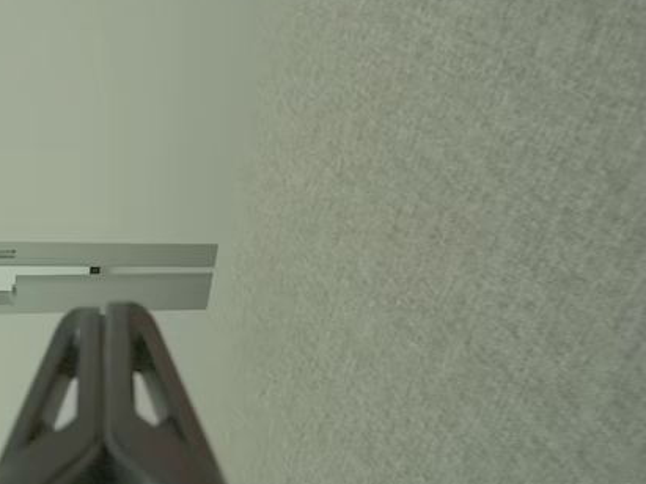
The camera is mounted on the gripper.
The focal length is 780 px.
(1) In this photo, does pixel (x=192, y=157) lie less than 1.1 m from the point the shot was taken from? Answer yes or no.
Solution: Yes.
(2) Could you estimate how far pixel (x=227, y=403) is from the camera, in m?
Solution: 0.388 m.
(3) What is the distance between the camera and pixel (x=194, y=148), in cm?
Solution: 72.7 cm.
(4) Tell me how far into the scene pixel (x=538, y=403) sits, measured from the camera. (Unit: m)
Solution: 0.194 m.
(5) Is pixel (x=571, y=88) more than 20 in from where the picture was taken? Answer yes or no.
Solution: No.
